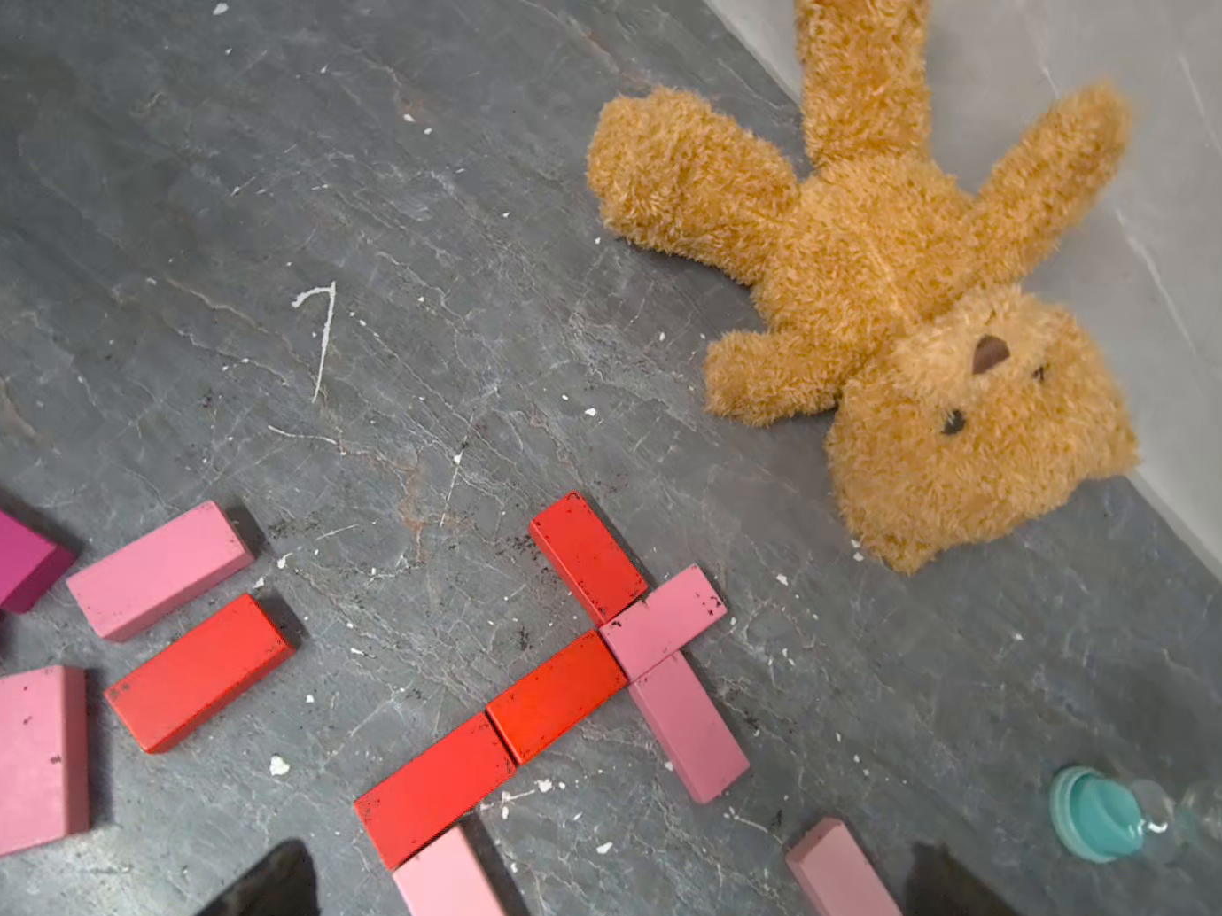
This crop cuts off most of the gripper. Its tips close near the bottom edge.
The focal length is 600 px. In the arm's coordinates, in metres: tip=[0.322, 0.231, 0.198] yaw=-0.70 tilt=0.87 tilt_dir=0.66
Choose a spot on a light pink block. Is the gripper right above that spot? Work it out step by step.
Light pink block: at (447, 891)
Going straight down, the gripper lands at: (522, 816)
Error right in the image ~ -0.028 m
Error up in the image ~ -0.025 m
Image right, in the arm's axes = (cos(yaw), sin(yaw)) = (cos(-0.70), sin(-0.70)) = (0.765, -0.644)
Image up, in the arm's axes = (-sin(yaw), cos(yaw)) = (0.644, 0.765)
Move = error right * image right + error up * image up = -0.028 * (0.765, -0.644) + (-0.025) * (0.644, 0.765) = (-0.038, -0.001) m
Goal = tip + move = (0.322, 0.231) + (-0.038, -0.001) = (0.284, 0.230) m
Distance to move = sqrt((-0.038)**2 + (-0.001)**2) = 0.038 m
Lined up (within 0.02 m)? 0.038 >= 0.02, so no
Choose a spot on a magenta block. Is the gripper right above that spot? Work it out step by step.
Magenta block: at (3, 562)
Going straight down, the gripper lands at: (522, 816)
Error right in the image ~ -0.214 m
Error up in the image ~ 0.088 m
Image right, in the arm's axes = (cos(yaw), sin(yaw)) = (cos(-0.70), sin(-0.70)) = (0.765, -0.644)
Image up, in the arm's axes = (-sin(yaw), cos(yaw)) = (0.644, 0.765)
Move = error right * image right + error up * image up = -0.214 * (0.765, -0.644) + 0.088 * (0.644, 0.765) = (-0.107, 0.205) m
Goal = tip + move = (0.322, 0.231) + (-0.107, 0.205) = (0.215, 0.436) m
Distance to move = sqrt((-0.107)**2 + 0.205**2) = 0.231 m
Lined up (within 0.02 m)? 0.231 >= 0.02, so no
